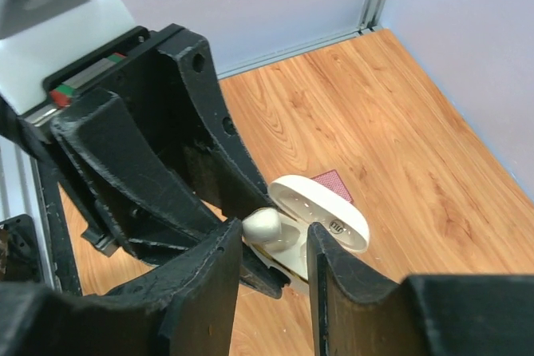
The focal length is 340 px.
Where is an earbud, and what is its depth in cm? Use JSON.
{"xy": [261, 222], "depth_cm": 15.1}
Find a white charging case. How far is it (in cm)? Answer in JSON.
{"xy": [306, 199], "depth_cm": 15.1}
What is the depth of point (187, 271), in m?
0.088
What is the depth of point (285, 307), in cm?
48.4
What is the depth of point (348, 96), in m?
0.659
